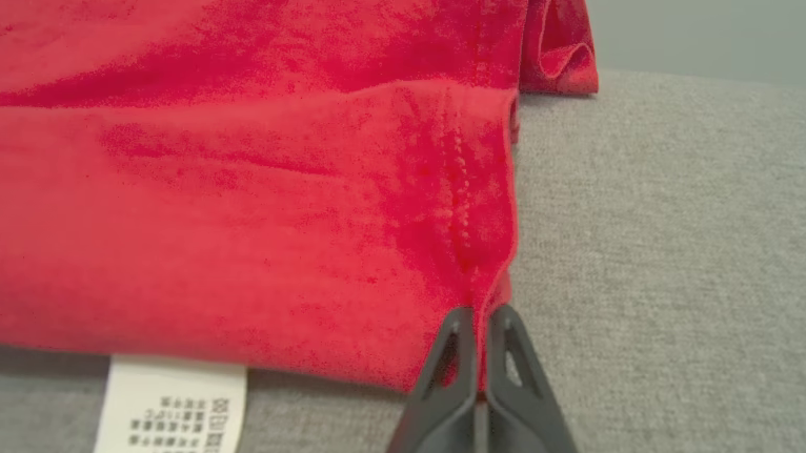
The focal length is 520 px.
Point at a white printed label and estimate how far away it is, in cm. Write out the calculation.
Pixel: (174, 409)
Opposite edges: (97, 436), (236, 448)
Apparent size = sqrt((236 - 97)^2 + (448 - 436)^2) = 140 px
Actual size: about 2.7 cm
Distance = focal length * actual size / apparent size = 520 * 2.7 / 140 = 10.0 cm
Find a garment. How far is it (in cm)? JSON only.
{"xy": [146, 153], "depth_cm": 12.8}
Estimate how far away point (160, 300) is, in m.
0.104
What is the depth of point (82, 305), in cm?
10.2
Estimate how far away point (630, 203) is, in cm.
16.0
